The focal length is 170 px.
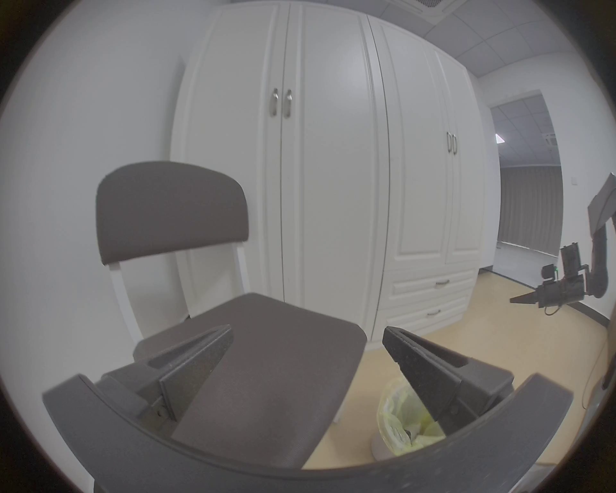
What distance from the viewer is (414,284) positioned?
68.2 cm

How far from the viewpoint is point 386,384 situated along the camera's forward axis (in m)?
0.543

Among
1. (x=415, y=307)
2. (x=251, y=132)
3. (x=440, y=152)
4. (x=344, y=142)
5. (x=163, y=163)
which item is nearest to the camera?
(x=163, y=163)

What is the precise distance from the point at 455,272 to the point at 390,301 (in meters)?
0.459

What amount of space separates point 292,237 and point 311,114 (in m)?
0.432

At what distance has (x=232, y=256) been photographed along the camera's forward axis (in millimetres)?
539

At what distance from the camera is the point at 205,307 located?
0.565 m

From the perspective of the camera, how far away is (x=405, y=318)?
0.724 m

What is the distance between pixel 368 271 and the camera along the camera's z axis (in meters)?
0.632

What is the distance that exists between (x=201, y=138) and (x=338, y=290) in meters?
0.739

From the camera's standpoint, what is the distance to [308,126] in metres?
0.484

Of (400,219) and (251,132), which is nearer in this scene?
(251,132)

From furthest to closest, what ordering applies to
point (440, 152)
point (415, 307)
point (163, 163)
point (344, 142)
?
1. point (415, 307)
2. point (440, 152)
3. point (344, 142)
4. point (163, 163)

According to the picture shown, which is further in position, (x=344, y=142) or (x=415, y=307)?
(x=415, y=307)

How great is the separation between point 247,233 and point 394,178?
0.565 meters

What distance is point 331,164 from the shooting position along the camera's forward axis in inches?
20.63

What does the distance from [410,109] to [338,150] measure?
416mm

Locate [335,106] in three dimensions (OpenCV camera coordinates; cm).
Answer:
(9.9, -49.9, 47.6)

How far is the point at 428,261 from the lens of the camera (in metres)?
0.670

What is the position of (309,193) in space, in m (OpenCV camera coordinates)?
(0.007, -0.178, 0.536)

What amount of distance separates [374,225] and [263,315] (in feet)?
1.580

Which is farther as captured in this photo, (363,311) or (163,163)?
(363,311)

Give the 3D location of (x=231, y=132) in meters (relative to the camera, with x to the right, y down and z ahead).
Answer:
(-0.249, -0.377, 0.452)
